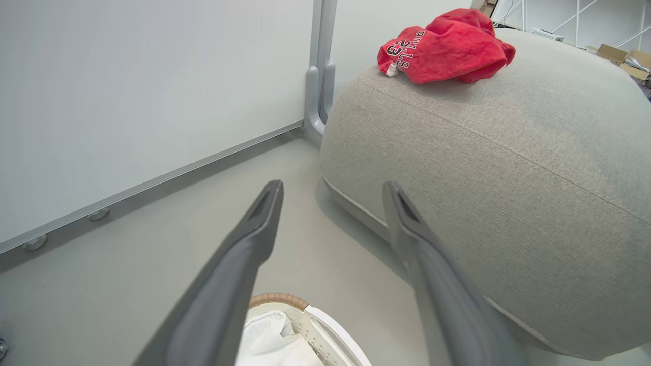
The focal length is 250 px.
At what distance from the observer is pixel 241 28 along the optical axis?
0.479 metres

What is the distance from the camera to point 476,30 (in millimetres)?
303

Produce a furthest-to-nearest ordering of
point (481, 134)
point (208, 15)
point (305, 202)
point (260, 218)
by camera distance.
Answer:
point (305, 202)
point (208, 15)
point (481, 134)
point (260, 218)

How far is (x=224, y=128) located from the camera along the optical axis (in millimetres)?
574

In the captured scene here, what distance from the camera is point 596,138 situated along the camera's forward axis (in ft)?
0.982

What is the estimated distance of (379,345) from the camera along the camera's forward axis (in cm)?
40.8

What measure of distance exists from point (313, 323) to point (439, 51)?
38.3 cm

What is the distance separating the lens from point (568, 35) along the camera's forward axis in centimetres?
266.1

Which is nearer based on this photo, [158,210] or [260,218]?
[260,218]

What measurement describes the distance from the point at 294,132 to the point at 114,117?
1.647ft

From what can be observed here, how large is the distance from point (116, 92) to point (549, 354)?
0.880 metres

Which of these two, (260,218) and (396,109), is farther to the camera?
(396,109)

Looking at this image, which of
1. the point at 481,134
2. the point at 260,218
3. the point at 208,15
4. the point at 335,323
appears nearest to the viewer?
the point at 260,218

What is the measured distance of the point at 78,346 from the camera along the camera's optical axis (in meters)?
0.346

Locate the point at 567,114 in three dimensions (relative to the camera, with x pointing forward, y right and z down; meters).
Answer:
(0.332, 0.337, -0.083)

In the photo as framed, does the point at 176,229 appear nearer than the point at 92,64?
No

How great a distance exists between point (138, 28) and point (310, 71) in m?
0.389

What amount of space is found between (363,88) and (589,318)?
1.423 ft

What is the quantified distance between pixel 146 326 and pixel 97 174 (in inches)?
10.90

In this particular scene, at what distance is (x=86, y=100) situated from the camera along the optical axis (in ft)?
1.186

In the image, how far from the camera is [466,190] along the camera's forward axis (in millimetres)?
326

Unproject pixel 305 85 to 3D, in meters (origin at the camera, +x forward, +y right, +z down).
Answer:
(0.686, -0.059, -0.246)

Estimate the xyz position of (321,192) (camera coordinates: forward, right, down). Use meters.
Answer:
(0.646, -0.014, 0.050)
